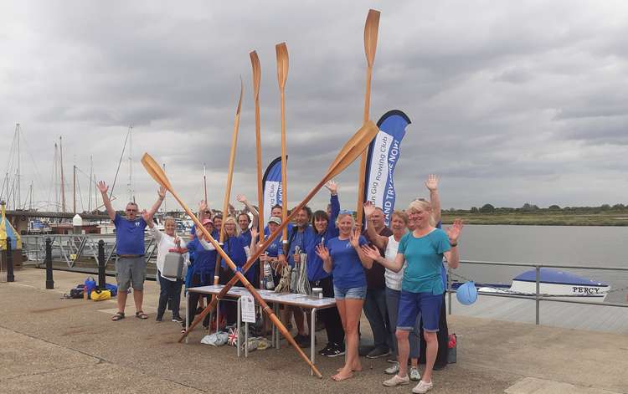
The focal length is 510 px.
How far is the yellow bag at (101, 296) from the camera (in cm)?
936.7
